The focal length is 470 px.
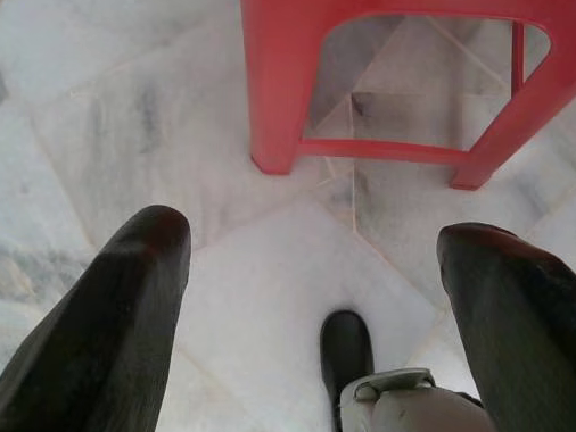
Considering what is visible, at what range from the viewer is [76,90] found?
706 mm

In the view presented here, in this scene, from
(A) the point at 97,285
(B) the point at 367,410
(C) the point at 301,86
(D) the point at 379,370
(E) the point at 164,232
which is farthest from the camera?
(D) the point at 379,370

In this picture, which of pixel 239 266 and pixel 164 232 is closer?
pixel 164 232

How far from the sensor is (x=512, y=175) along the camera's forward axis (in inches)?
26.07

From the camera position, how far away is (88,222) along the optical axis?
0.680m

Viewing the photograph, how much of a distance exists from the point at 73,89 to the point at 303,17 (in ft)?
1.781

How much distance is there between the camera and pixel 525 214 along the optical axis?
2.151 feet

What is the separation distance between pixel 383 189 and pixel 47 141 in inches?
20.26

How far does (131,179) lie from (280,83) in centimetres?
36.9

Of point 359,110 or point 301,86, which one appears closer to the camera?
point 301,86

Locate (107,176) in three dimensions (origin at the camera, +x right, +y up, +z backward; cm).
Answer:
(-27.2, 5.9, -68.7)

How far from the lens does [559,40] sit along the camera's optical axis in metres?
0.296

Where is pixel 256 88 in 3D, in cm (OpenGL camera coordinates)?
(-3.0, 11.9, -42.7)

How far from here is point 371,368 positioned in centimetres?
62.2

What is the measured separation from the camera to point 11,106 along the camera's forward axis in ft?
2.325

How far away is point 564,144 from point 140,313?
29.19 inches

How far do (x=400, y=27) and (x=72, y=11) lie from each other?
0.519m

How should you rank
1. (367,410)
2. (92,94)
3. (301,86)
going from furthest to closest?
(92,94) > (301,86) > (367,410)

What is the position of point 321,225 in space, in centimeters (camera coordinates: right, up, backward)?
(4.7, -1.4, -66.2)

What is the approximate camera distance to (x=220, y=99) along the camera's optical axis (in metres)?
0.689

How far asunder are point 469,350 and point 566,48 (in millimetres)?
297

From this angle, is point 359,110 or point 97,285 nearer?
point 97,285

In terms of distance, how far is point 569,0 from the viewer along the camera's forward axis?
258mm
